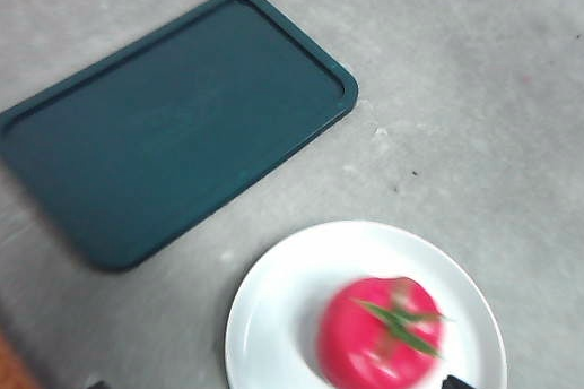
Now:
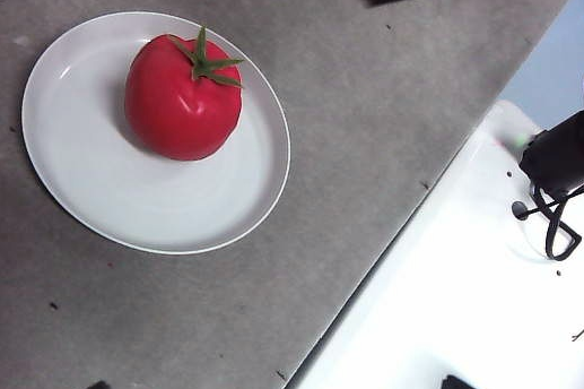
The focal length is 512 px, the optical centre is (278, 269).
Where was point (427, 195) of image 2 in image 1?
out of view
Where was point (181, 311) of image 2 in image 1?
out of view
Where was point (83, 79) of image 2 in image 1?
[282, 292]
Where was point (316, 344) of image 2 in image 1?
out of view
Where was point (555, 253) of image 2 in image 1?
out of view
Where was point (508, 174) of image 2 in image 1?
out of view
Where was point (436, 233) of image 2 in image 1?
out of view
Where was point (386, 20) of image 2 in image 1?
out of view
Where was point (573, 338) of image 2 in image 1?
out of view
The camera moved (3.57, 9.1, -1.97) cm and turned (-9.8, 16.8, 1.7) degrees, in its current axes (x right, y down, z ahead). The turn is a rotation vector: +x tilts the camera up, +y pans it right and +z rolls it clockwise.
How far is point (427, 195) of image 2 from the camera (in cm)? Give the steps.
Same point in image 1: out of view, so can't triangulate
Depth by eye ≈ 46.4 cm
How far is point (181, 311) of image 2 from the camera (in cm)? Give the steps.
Same point in image 1: out of view, so can't triangulate
Depth by eye ≈ 35.4 cm
